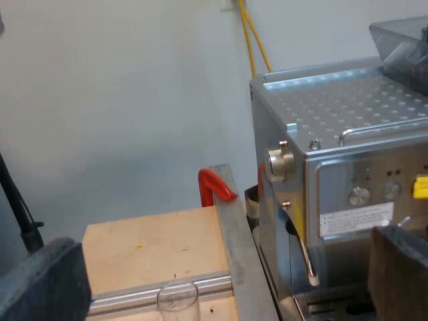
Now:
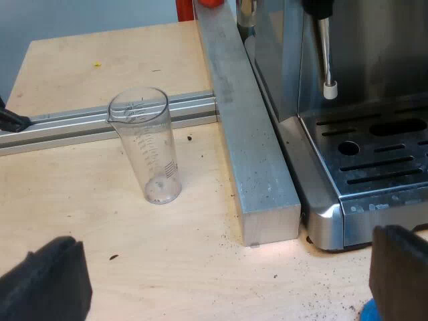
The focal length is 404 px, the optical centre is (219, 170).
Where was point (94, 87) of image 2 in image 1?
[137, 265]
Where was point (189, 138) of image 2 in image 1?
[211, 310]
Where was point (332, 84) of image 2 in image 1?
[314, 275]
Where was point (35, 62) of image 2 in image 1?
[92, 244]
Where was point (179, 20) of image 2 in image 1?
[202, 205]
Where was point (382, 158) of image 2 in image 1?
out of view
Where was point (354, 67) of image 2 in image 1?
[329, 262]
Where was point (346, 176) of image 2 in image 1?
out of view
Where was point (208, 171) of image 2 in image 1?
out of view
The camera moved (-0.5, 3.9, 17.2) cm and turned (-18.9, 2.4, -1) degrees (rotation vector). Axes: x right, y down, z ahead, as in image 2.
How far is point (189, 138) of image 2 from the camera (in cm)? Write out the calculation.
Match in image 1: (211, 310)
Lens distortion: small
With the camera's turn undone = (211, 310) rotated by (18.9, -2.4, 1) degrees = (194, 171)
Disparity in y = 171 − 138 = 33 px
Pixels from centre = 171 − 170 = 1 px
Depth = (focal length × move down − pixels from centre × move ahead) / disparity = (404 × 3.9 − 1 × 17.2) / 33 = (1575.6 − 17.2) / 33 = 1558.4 / 33 = 47.2 cm
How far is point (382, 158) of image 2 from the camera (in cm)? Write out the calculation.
Match in image 1: out of view, so can't triangulate
Estimated depth ≈ 36.1 cm
